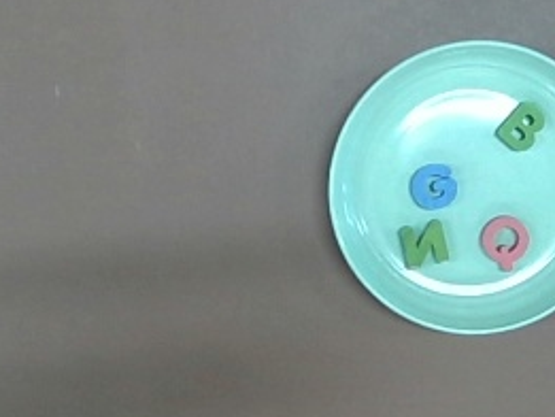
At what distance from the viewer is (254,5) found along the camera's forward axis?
575 millimetres

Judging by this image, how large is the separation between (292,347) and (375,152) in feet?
0.502

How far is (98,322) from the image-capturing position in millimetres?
605

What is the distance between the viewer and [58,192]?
598mm

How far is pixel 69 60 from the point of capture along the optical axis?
0.589 m

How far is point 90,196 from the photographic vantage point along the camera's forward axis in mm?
597

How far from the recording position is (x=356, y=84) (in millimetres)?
575

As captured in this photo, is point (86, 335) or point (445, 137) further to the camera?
point (86, 335)

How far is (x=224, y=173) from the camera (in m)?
0.588

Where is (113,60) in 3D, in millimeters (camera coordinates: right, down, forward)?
(-115, -104, 586)

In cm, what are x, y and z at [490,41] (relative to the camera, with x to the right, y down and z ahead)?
(14.1, -11.0, 54.5)

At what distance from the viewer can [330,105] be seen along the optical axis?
0.578m

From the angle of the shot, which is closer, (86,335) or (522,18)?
(522,18)

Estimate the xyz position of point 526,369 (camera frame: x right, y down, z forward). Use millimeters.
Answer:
(178, 115, 583)

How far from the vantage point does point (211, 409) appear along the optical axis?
0.604 meters

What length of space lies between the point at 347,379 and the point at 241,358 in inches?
3.10

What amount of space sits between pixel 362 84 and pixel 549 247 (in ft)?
0.565

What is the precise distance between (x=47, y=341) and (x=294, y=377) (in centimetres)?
18.4

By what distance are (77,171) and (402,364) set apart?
10.73 inches

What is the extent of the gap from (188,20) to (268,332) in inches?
9.02
